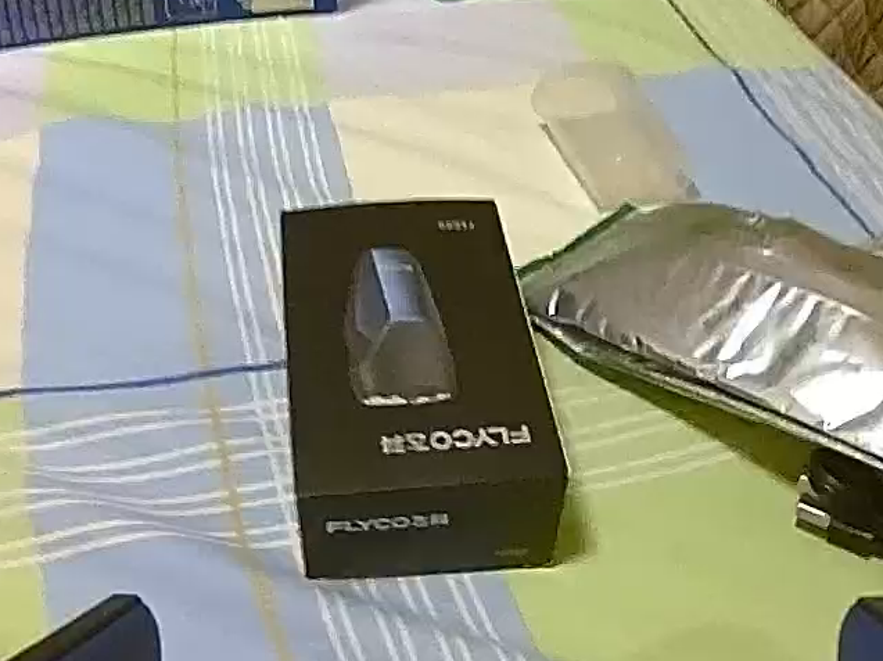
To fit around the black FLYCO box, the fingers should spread 0.08 meters.
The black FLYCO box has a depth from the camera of 0.30 meters.
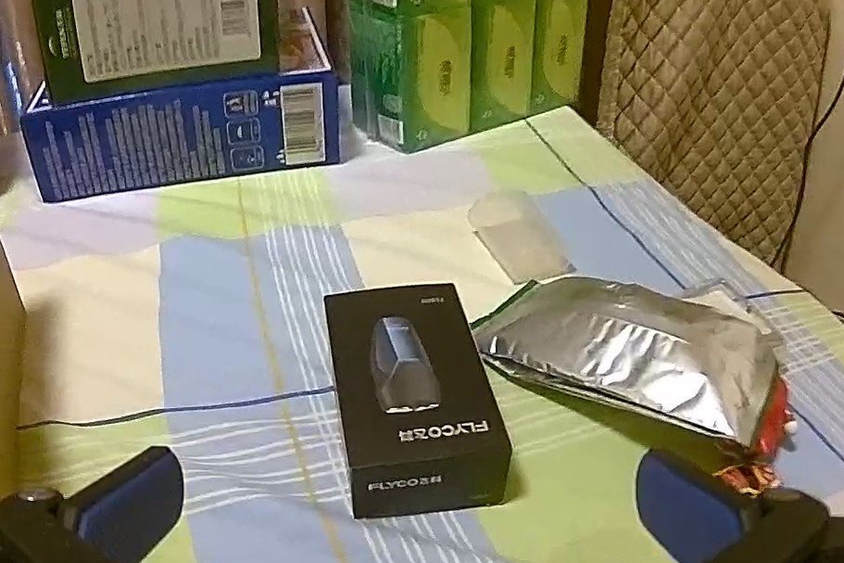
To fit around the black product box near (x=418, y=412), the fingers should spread 0.08 meters.
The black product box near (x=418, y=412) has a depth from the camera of 0.34 meters.
